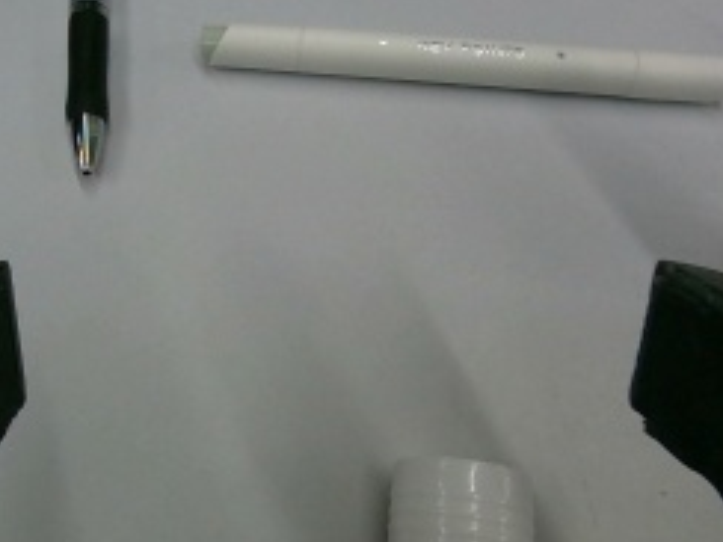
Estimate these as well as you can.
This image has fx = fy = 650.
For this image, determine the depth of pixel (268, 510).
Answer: Estimated at 13.6 centimeters.
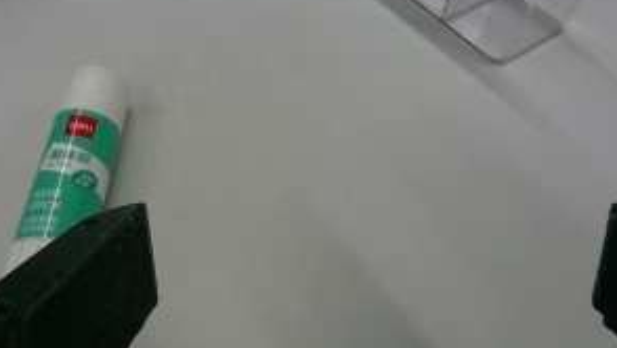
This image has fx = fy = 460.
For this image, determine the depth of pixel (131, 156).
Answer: Estimated at 20.3 centimeters.
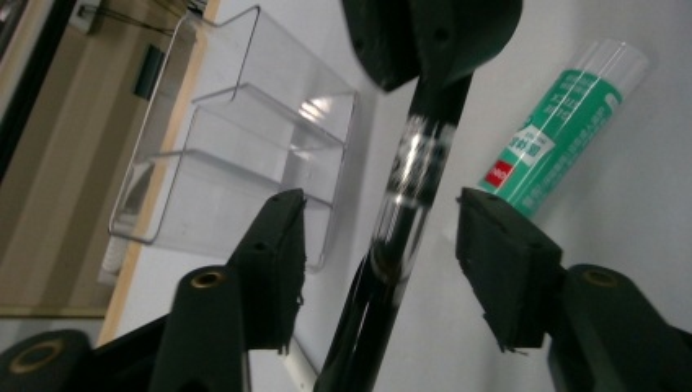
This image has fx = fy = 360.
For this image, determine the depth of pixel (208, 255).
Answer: Estimated at 16.3 centimeters.
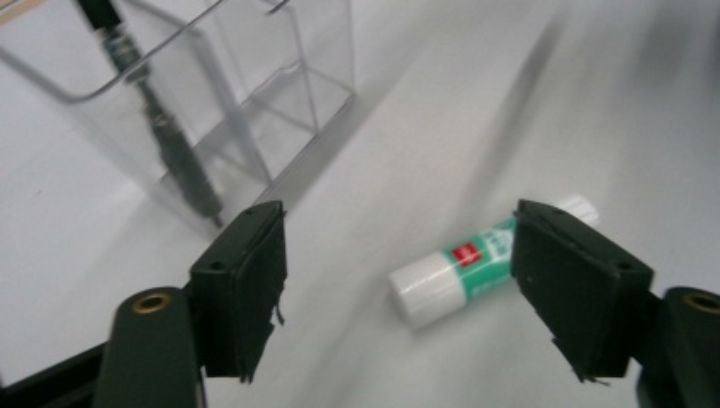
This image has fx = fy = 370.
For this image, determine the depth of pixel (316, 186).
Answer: Estimated at 20.3 centimeters.
